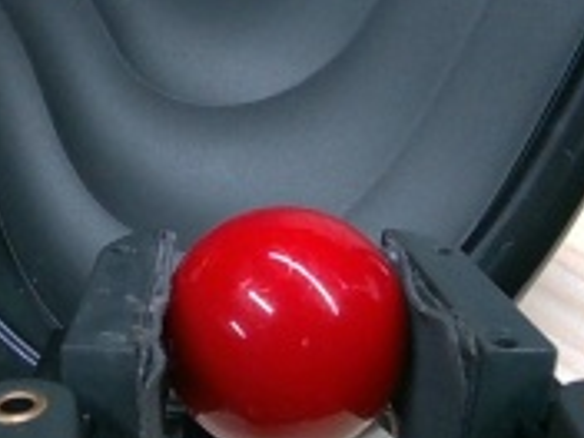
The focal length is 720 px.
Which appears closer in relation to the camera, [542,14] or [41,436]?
[41,436]

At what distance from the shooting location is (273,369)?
83 millimetres

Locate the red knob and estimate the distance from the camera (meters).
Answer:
(290,330), 0.083 meters

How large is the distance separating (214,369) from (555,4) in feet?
0.331

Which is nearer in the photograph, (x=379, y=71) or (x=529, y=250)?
(x=529, y=250)

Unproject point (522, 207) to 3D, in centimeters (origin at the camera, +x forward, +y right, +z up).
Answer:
(10.8, 3.3, 0.2)

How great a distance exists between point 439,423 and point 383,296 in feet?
0.053

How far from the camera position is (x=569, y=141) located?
4.57 inches

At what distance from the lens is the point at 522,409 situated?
7.4 centimetres

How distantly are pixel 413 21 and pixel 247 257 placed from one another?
3.60 inches

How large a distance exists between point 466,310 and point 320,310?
1.6 centimetres

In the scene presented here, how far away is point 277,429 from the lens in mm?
84

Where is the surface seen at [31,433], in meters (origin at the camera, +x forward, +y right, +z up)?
(0.062, -0.024, -0.019)

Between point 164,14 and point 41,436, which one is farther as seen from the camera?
point 164,14

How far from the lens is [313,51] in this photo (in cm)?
16.7

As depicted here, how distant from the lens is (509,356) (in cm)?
7.3

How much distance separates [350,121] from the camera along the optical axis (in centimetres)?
15.9

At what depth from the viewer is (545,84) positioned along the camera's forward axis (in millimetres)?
133
